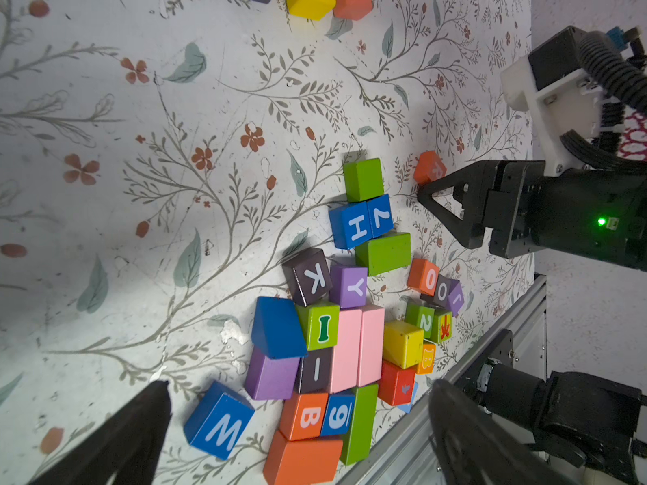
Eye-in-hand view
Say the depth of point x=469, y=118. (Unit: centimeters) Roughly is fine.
36 centimeters
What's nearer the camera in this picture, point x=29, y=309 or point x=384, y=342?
Point x=29, y=309
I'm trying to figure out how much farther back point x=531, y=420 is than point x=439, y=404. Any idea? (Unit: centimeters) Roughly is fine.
25 centimeters
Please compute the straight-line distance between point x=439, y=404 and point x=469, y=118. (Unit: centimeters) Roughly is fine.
37 centimeters
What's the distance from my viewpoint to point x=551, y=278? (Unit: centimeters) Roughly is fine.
57 centimeters
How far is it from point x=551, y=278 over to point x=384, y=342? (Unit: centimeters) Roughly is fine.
51 centimeters
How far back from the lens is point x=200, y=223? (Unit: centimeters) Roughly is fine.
16 centimeters
